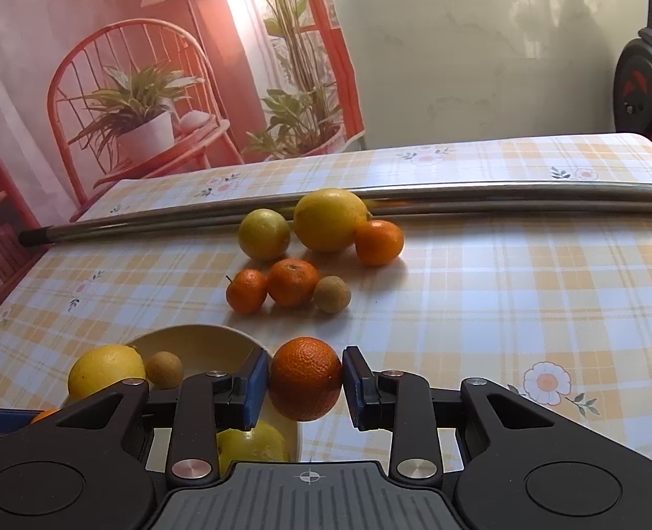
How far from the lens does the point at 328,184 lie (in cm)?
43.1

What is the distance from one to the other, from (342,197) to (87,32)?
2.330ft

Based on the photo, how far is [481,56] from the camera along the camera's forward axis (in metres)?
1.106

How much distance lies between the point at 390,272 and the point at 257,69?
2.726ft

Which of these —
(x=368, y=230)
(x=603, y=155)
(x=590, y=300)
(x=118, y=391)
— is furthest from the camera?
(x=603, y=155)

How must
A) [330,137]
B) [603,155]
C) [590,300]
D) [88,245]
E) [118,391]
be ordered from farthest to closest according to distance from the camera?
1. [330,137]
2. [88,245]
3. [603,155]
4. [590,300]
5. [118,391]

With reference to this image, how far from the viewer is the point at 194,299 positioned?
330mm

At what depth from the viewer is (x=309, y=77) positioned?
102.5 centimetres

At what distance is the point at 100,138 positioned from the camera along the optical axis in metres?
0.685

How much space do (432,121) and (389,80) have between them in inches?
8.59

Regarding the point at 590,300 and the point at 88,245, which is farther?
the point at 88,245

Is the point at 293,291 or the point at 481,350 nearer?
the point at 481,350

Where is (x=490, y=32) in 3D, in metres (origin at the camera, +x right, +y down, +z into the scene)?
(0.566, -0.787, 1.040)

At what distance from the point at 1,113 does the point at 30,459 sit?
0.804 m

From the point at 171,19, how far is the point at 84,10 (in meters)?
0.209

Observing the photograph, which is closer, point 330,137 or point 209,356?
point 209,356

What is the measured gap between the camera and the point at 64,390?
273 mm

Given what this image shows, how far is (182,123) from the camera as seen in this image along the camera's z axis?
2.659 ft

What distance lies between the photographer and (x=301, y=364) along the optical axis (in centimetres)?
12.4

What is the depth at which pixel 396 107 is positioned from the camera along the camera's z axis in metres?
1.304

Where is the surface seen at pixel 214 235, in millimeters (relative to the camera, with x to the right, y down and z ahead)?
(-121, -32, 404)

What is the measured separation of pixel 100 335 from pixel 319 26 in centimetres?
104.1

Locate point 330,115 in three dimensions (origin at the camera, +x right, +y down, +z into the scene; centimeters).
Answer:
(1.7, -46.2, 112.4)
